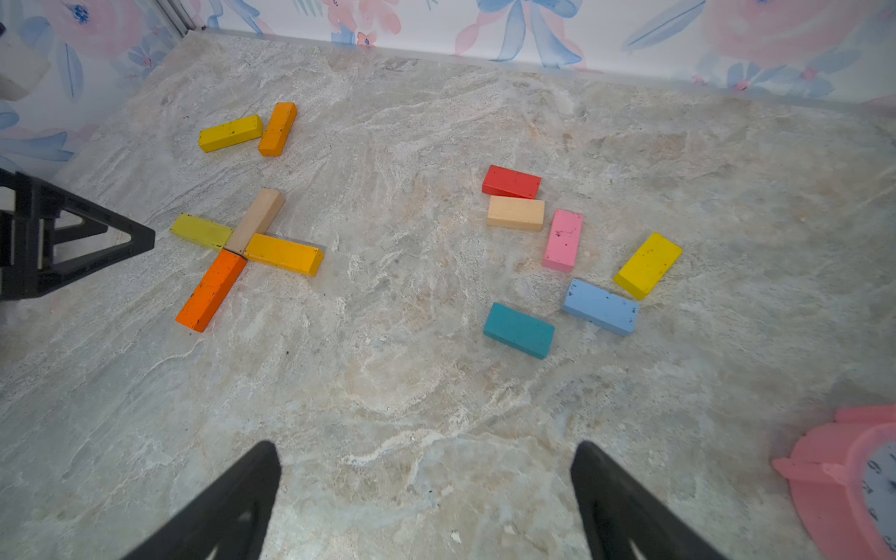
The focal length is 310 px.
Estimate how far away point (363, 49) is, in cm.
52.2
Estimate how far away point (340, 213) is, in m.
0.392
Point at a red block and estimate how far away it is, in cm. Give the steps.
Pixel: (505, 181)
Opposite edges: (485, 178), (537, 192)
Size in the image = sqrt((537 - 485)^2 + (192 - 178)^2) = 54 px
Real size: about 6.1 cm
Distance = focal length * real size / size in the image = 310 * 6.1 / 54 = 35.0 cm
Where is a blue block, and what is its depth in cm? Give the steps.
Pixel: (511, 327)
Opposite edges: (488, 318), (551, 344)
Size in the image = sqrt((551 - 488)^2 + (344 - 318)^2) = 68 px
Real size: about 6.1 cm
Distance = focal length * real size / size in the image = 310 * 6.1 / 68 = 27.8 cm
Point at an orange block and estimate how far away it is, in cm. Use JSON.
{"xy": [206, 298], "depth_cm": 34.9}
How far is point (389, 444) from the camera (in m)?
0.282
